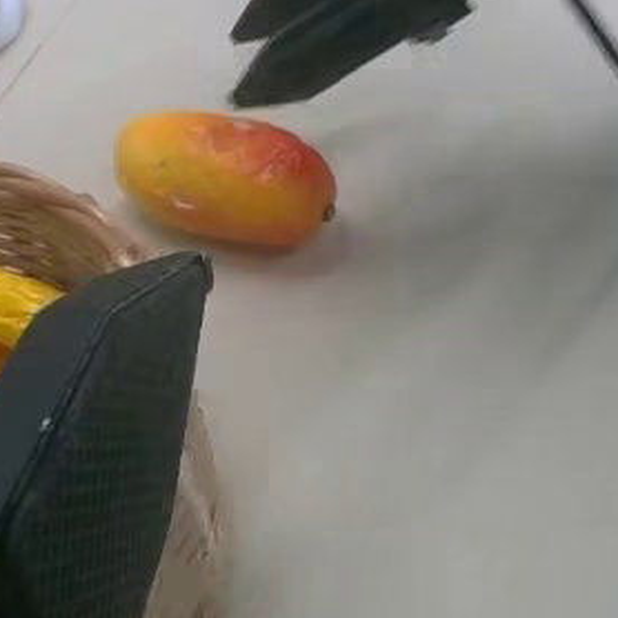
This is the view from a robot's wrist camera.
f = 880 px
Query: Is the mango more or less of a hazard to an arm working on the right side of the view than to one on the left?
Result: Less.
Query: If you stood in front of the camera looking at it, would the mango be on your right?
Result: Yes.
